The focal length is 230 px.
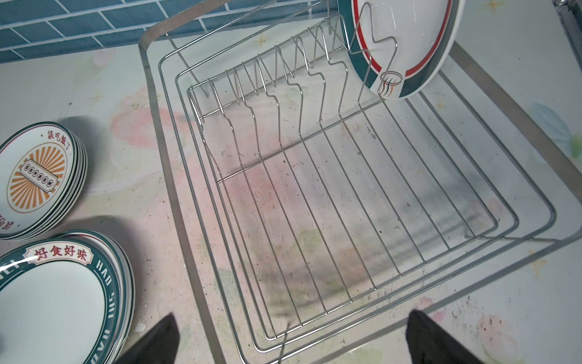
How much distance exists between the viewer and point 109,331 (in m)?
0.275

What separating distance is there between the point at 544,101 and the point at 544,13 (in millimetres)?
149

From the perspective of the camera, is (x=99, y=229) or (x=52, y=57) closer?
(x=99, y=229)

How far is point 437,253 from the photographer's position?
10.87 inches

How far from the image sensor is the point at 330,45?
0.407m

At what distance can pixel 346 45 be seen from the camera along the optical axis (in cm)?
35.0

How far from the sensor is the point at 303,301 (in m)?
0.281

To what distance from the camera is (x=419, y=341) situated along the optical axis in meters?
0.079

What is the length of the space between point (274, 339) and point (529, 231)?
324 mm

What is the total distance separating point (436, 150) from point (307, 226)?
19.9 centimetres

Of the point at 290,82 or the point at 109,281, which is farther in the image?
the point at 290,82

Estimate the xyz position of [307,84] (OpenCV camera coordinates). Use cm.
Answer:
(2.8, -14.7, 38.6)

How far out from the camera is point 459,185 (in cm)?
29.8

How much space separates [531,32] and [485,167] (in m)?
0.226

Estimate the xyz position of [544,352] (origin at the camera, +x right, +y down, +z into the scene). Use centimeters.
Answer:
(26.2, 16.5, 23.2)

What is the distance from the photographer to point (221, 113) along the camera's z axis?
0.395m

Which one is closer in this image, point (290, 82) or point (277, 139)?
point (277, 139)
